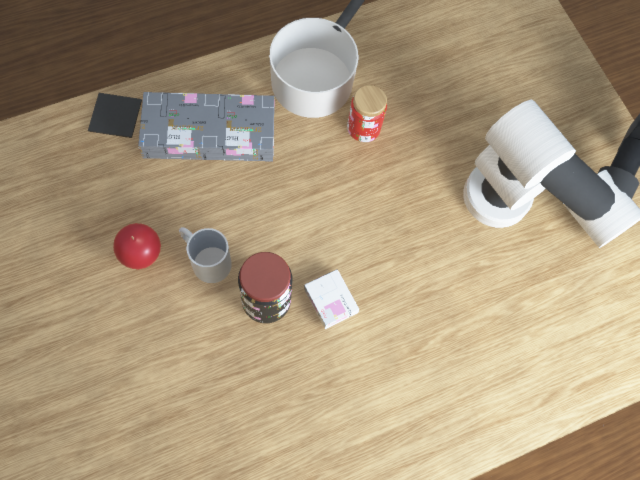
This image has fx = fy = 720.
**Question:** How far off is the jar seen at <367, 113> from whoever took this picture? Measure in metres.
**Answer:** From where the picture was taken, the jar seen at <367, 113> is about 1.32 m away.

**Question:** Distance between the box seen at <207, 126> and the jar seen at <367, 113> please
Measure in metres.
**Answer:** The segment joining the box seen at <207, 126> and the jar seen at <367, 113> has a length of 0.30 m.

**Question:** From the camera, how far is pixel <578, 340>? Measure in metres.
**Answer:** Measured from the camera, pixel <578, 340> is 1.31 m away.

